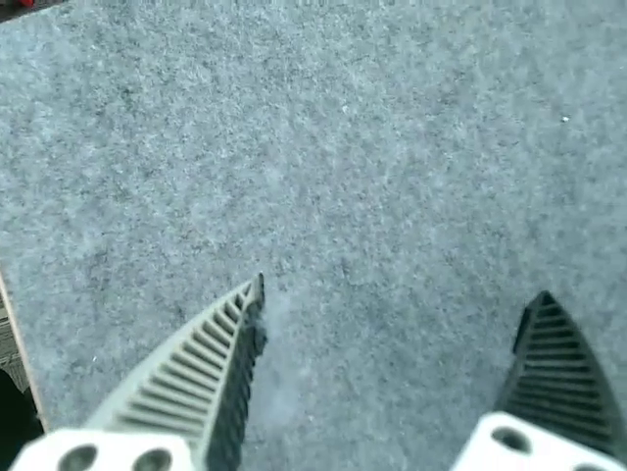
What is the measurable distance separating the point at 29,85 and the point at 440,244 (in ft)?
0.54

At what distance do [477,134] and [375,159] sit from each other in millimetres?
39

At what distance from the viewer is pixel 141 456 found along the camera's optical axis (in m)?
0.07

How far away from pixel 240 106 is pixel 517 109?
0.10m

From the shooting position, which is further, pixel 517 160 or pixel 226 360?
pixel 517 160

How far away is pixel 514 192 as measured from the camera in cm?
17.3

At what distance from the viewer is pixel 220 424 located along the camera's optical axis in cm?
8.6

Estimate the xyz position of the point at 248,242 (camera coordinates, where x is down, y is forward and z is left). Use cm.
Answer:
(0.4, 17.5, 2.2)

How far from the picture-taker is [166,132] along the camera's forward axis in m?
0.17

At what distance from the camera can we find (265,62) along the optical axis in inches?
6.48

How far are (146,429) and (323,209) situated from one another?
0.357 ft

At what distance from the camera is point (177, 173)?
170 mm

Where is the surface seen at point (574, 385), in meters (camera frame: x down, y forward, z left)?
(0.029, 0.086, -0.052)

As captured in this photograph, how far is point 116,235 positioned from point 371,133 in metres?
0.11

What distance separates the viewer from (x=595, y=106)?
0.552 ft

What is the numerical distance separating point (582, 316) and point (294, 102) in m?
0.14

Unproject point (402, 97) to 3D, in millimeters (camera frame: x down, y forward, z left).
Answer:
(-50, 167, -36)

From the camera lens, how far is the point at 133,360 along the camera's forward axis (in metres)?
0.18

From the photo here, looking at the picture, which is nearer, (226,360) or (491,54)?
(226,360)

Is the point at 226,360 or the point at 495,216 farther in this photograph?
the point at 495,216

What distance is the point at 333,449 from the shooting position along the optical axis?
0.617 feet
